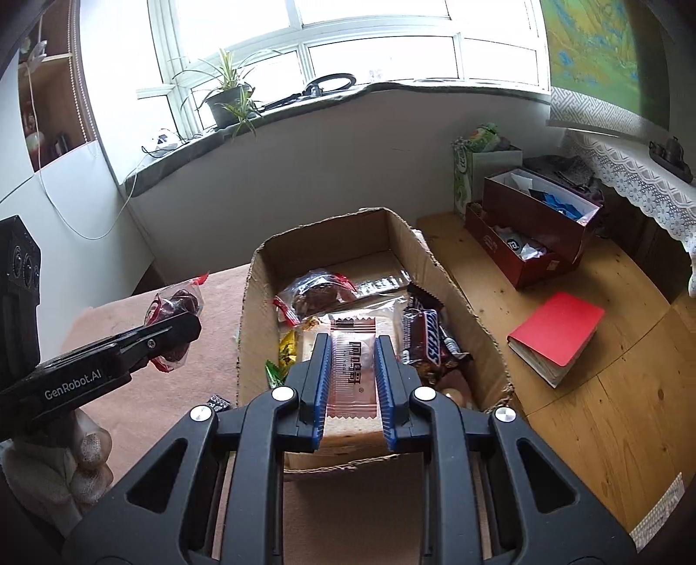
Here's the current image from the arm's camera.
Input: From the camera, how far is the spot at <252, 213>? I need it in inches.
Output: 30.8 in.
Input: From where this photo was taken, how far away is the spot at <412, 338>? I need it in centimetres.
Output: 18.2 cm.
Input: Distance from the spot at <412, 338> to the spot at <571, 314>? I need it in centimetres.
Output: 48.4 cm.
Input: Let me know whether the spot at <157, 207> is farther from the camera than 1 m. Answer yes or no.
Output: No.
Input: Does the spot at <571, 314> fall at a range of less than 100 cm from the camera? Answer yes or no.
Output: Yes.
